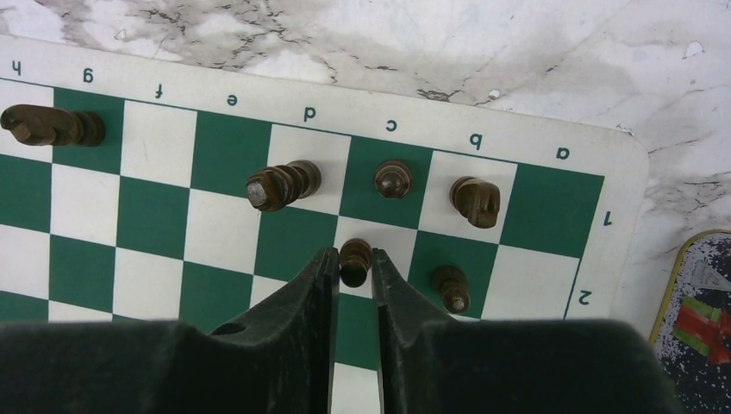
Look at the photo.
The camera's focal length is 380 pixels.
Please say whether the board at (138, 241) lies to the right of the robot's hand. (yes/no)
No
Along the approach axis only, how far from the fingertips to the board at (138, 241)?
Around 2.7 cm
